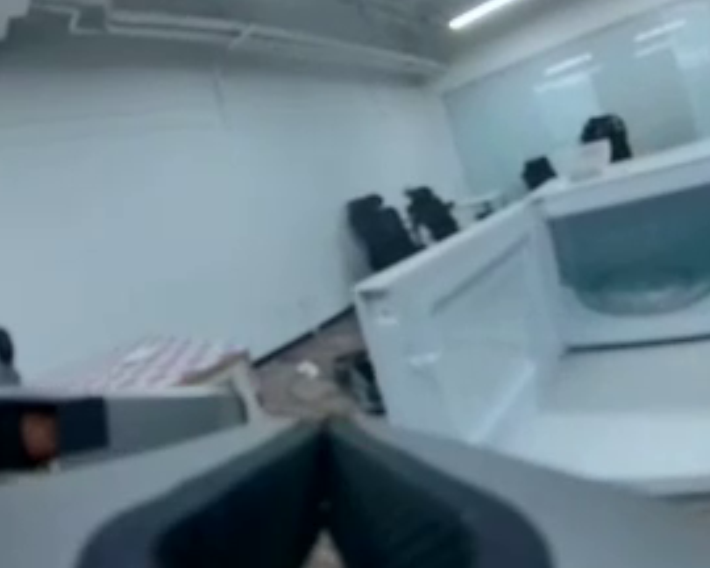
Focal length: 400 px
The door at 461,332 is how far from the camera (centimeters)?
around 39.7 centimeters
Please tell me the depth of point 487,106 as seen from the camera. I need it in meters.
around 5.328 meters
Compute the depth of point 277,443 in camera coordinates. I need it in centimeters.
around 9.4 centimeters
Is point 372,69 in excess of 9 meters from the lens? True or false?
false
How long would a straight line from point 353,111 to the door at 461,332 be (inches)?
around 178.8 inches
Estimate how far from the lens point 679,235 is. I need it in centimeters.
around 61.9 centimeters
